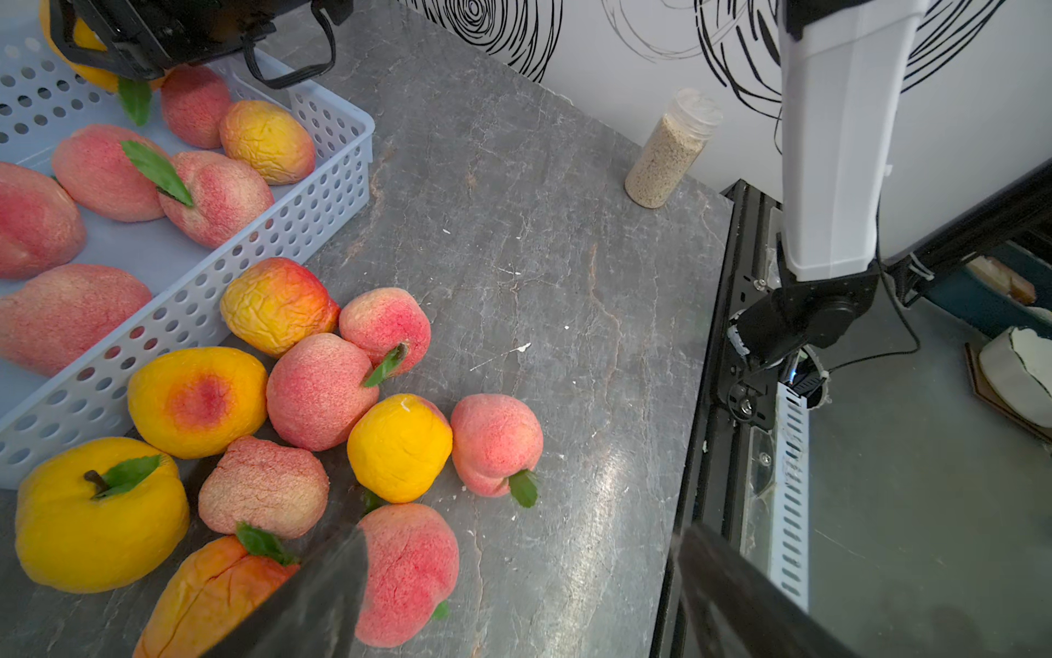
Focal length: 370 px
If the pink peach at (498, 440) and the orange-pink peach at (264, 487) swapped places, which one would move rightward in the picture, the pink peach at (498, 440) or the orange-pink peach at (264, 487)?
the orange-pink peach
If the arm is centered on the pink peach at (498, 440) and needs to be centered on the red peach at (319, 398), does it move left or right in the camera view?
left
Moving the orange-pink peach at (264, 487) which way, left or right, would make it less off-centre in the picture?
right
